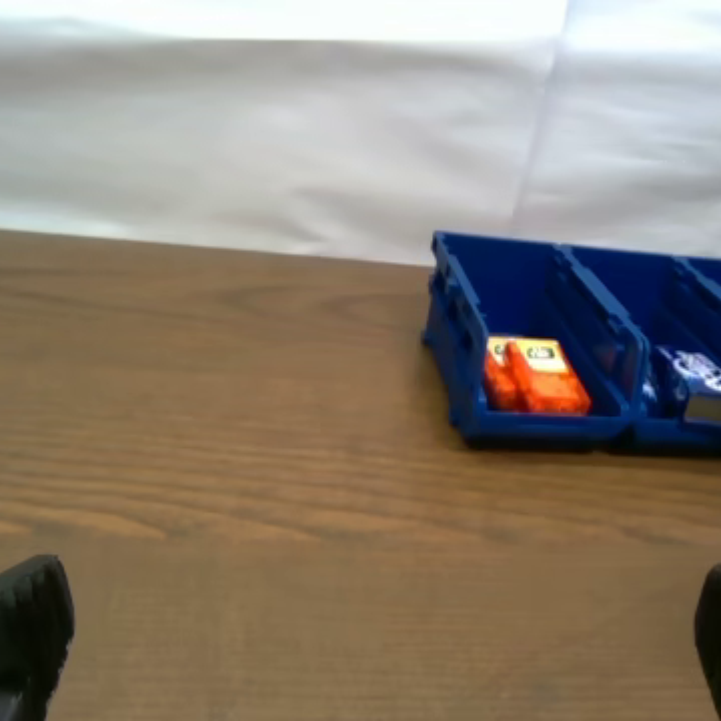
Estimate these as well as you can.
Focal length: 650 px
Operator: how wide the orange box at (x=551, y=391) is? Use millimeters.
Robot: 40
